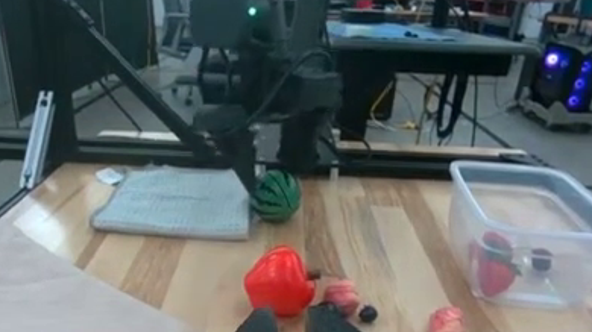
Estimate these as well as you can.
### Teleop check — nudging the hand 57 centimetres forward, would it still be short of the dark berry at (368, 313)?
no

### Determine the left-right offset of the dark berry at (368, 313) from the fingertips. Tell me briefly.
For the dark berry at (368, 313): 9.4 centimetres to the right.

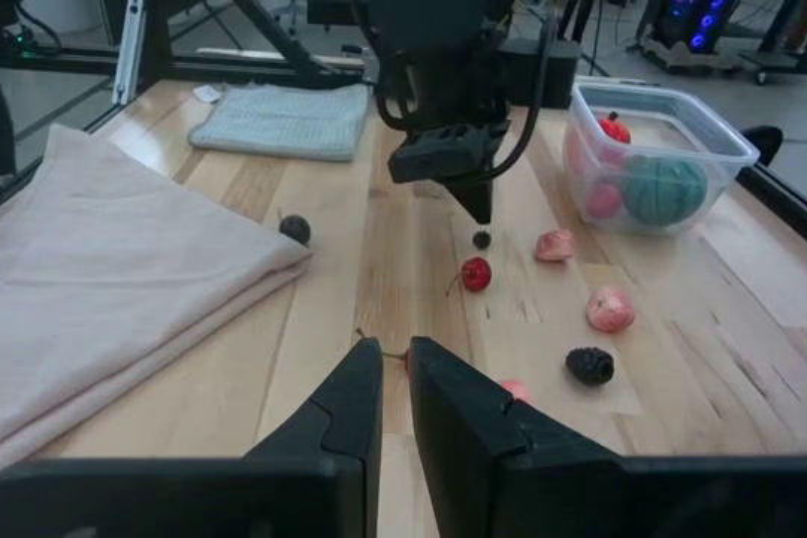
### Teleop check — nudging the hand 50 centimetres forward, would it still be short of the beige cloth at (118, 266)?
no

### Determine the left-right offset of the red cherry at (474, 271) from the fingertips. Tell me briefly.
For the red cherry at (474, 271): 8.0 centimetres to the right.

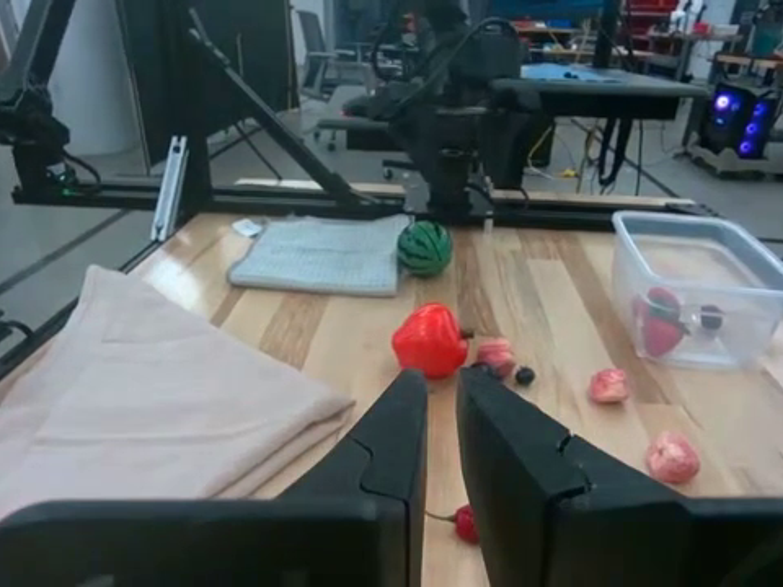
### Teleop check — nudging the hand 50 centimetres forward, would it still be short of the cloth at (154, 413)?
no

### Determine the left-right offset of the cloth at (154, 413) from the fingertips. Tell me briefly.
For the cloth at (154, 413): 17.7 centimetres to the left.

